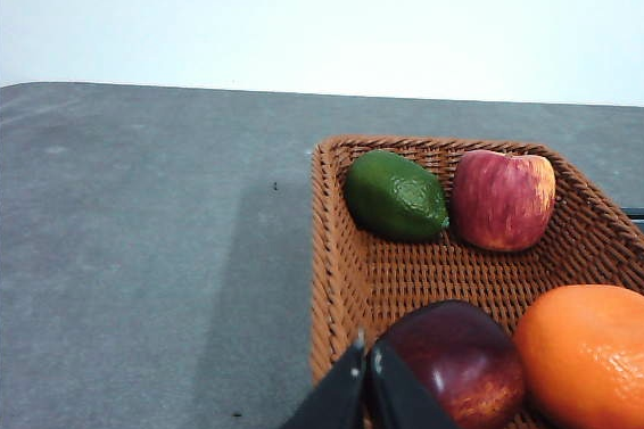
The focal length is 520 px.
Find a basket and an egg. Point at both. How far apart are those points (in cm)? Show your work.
Basket: at (337, 247), depth ≈ 27.3 cm
Egg: at (455, 364), depth ≈ 20.1 cm
Offset across the image ≈ 6.7 cm
Depth offset = 27.3 − 20.1 = 7.2 cm
Straight-line distance = √(offset across the image² + depth offset²) = √(6.7² + 7.2²) = 9.8 cm
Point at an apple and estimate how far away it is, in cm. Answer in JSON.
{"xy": [503, 199], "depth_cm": 33.8}
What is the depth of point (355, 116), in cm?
65.1
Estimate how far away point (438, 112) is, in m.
0.696
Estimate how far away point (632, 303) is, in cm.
23.7
